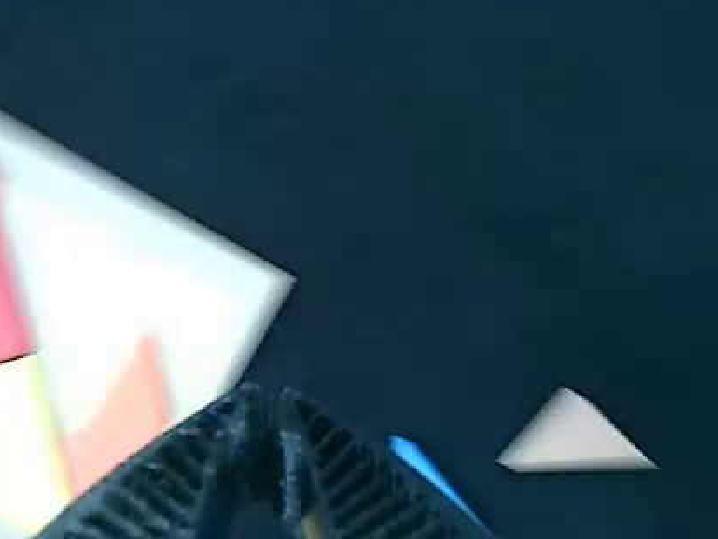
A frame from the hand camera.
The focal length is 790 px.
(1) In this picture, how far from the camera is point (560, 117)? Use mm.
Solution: 285
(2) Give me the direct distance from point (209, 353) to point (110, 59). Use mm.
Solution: 106
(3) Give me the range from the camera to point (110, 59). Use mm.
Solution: 269
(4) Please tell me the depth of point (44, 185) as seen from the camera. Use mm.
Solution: 262
